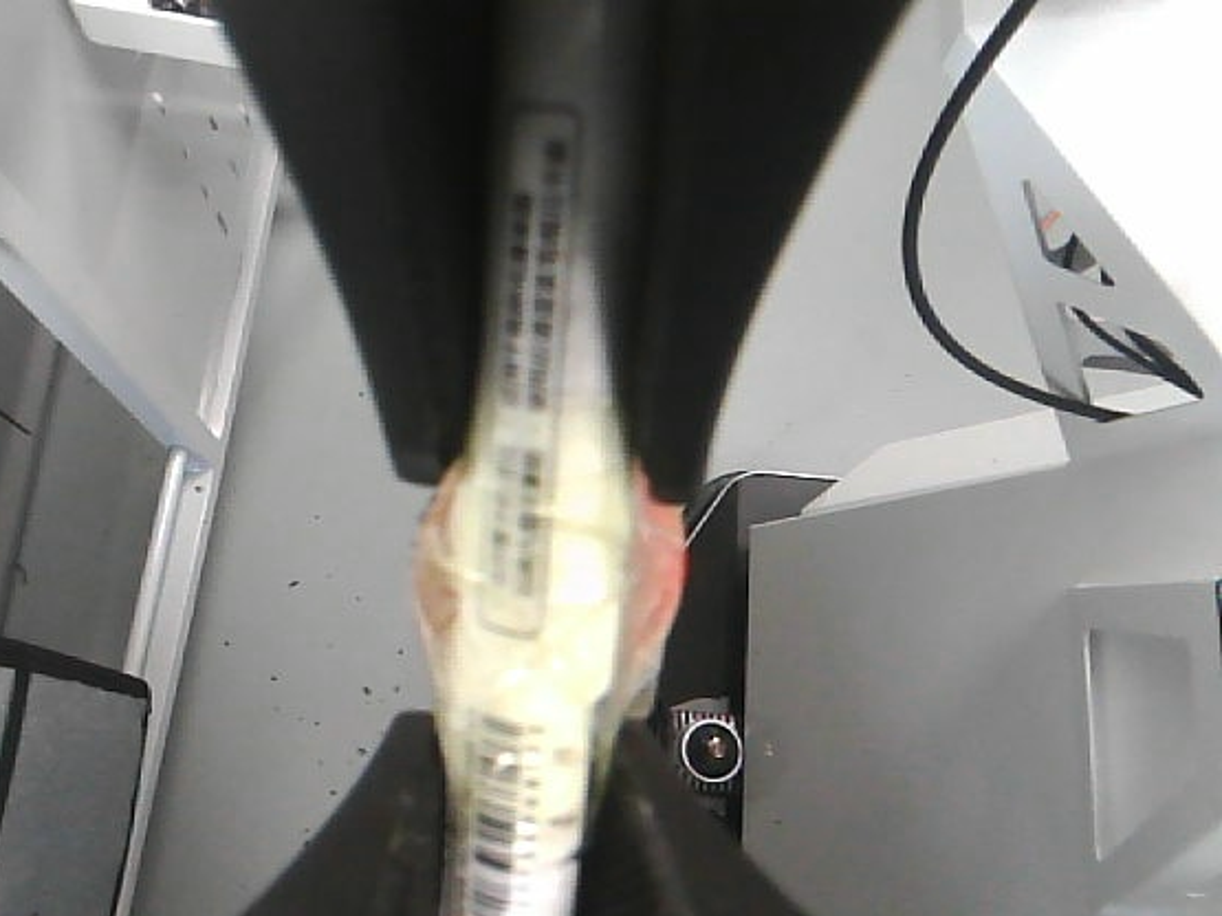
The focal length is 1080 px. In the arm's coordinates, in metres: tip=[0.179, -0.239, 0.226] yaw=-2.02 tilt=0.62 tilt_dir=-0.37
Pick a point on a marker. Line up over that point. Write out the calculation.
Marker: pixel (531, 551)
Spot straight below the gripper: (514, 793)
Error right in the image ≈ 0.002 m
Error up in the image ≈ 0.020 m
Image right, in the arm's axes = (cos(yaw), sin(yaw)) = (cos(-2.02), sin(-2.02)) = (-0.434, -0.901)
Image up, in the arm's axes = (-sin(yaw), cos(yaw)) = (0.901, -0.434)
Move = error right × image right + error up × image up = 0.002 × (-0.434, -0.901) + 0.020 × (0.901, -0.434) = (0.017, -0.010) m
Goal = tip + move = (0.179, -0.239) + (0.017, -0.010) = (0.196, -0.249) m
Length of the move = √(0.017² + (-0.010)²) = 0.01972 m
Lined up before the move (within 0.02 m)? 0.01972 < 0.02, so yes
